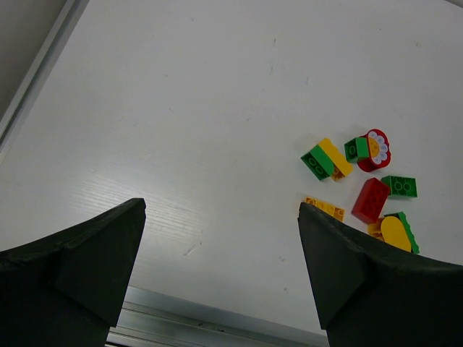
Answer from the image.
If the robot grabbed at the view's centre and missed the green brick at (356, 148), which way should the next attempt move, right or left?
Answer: right
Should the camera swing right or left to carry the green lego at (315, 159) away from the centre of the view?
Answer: left
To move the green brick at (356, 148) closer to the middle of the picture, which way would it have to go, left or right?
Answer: left
